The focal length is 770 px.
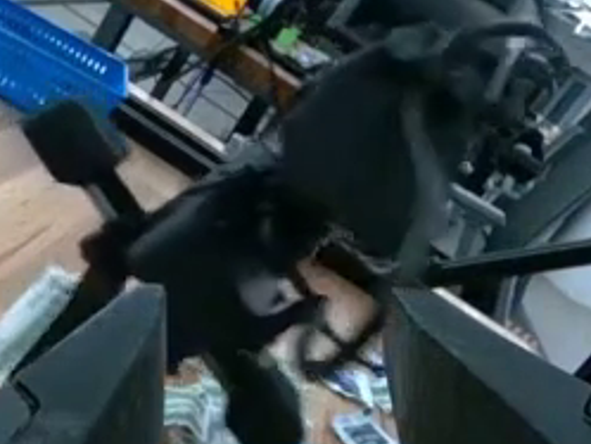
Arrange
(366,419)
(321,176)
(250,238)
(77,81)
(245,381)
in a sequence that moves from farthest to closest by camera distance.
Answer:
(77,81) → (366,419) → (245,381) → (250,238) → (321,176)

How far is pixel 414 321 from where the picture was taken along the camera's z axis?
0.094m

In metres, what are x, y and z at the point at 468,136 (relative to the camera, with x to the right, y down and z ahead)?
(0.060, -0.030, 0.280)

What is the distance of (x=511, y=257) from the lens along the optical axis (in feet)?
2.517

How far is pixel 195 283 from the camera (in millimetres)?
284

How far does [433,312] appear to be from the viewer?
0.319 ft

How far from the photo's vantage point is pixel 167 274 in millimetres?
285

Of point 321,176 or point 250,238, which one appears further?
point 250,238

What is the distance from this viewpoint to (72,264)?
47.8cm

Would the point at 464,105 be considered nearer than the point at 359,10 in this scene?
Yes

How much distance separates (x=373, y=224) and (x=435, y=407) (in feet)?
0.592

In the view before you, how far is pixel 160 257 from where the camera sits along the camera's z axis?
0.935 ft

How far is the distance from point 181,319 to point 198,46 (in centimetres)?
145.3

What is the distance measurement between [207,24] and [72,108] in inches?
55.68

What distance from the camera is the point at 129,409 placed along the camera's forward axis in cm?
8.1

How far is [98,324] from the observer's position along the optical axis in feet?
0.292

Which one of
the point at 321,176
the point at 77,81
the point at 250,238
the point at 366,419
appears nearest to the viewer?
the point at 321,176

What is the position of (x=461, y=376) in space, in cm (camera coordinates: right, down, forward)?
(1.7, 1.6, 8.3)

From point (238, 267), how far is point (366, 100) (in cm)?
7.6

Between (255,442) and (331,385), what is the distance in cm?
22.2

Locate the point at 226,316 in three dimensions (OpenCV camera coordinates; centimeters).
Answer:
(-2.6, 3.5, 28.4)

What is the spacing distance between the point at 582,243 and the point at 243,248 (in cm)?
54.0

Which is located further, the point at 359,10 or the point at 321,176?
the point at 359,10
